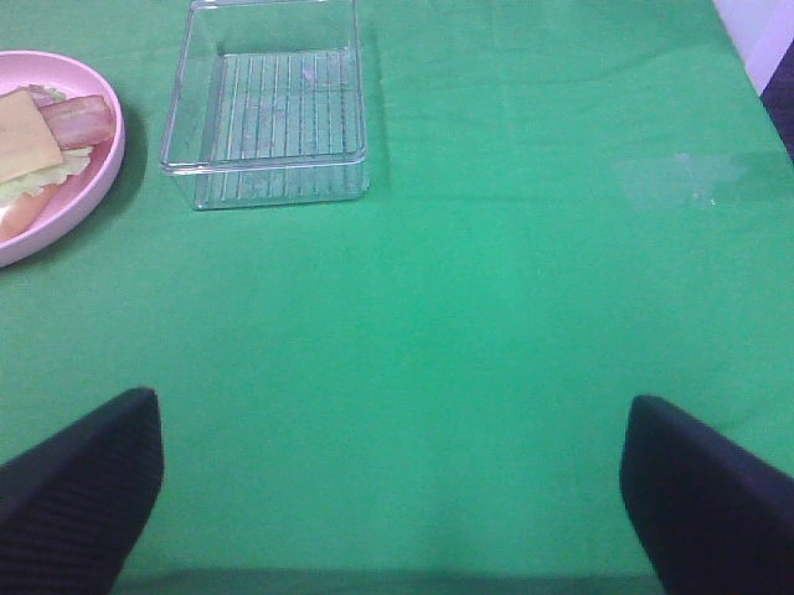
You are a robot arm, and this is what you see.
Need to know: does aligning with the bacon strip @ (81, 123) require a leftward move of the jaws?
Yep
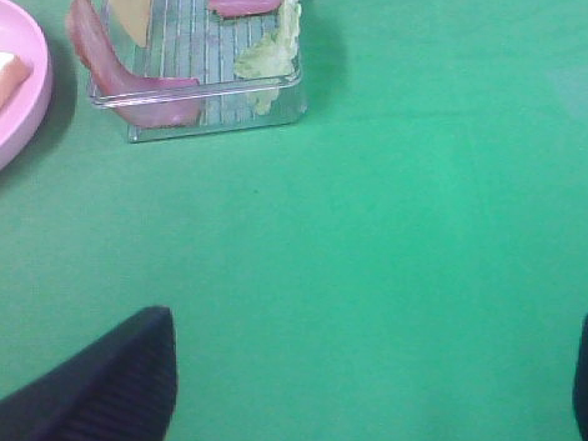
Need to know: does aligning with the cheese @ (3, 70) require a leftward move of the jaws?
Yep
